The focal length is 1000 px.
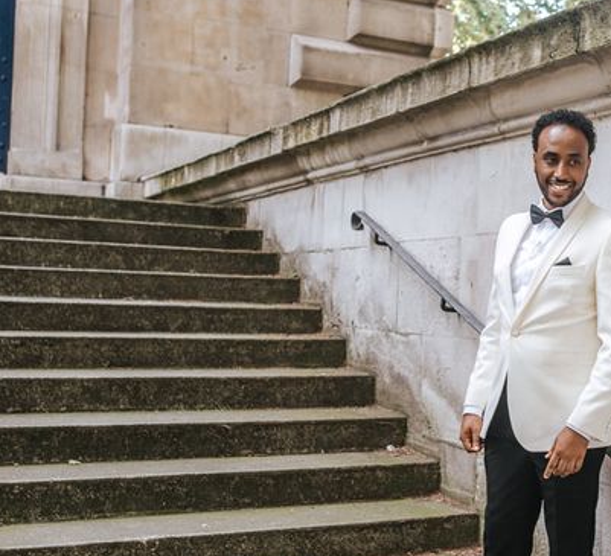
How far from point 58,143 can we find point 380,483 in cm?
585

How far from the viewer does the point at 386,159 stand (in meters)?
5.17

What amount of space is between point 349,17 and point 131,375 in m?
6.12

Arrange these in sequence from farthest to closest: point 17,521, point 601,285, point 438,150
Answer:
point 438,150 > point 17,521 > point 601,285

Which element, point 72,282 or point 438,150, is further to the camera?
point 72,282

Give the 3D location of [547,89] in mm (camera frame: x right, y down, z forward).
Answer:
(910, -710, 3714)

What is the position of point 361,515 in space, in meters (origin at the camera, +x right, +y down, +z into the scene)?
(0.24, 0.99, 4.18)

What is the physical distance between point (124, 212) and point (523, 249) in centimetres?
405

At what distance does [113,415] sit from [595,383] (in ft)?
8.20

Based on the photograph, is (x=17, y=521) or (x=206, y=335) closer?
(x=17, y=521)

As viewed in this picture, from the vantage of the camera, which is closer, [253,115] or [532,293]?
[532,293]

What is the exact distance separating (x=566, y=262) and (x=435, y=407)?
6.19 feet

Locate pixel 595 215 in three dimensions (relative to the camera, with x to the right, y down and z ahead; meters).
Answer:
(0.88, -0.19, 3.01)

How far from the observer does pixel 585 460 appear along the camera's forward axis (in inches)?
117

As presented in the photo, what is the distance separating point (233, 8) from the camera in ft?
30.7

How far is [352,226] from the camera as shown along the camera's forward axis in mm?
5530

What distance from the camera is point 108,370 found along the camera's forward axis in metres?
4.96

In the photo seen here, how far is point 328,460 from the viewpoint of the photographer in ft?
14.9

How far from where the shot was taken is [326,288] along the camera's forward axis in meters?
5.92

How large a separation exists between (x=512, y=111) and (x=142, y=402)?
7.08 feet

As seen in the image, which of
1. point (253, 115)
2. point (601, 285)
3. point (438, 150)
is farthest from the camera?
point (253, 115)

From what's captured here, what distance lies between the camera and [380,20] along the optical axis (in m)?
9.98

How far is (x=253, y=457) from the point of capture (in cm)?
455
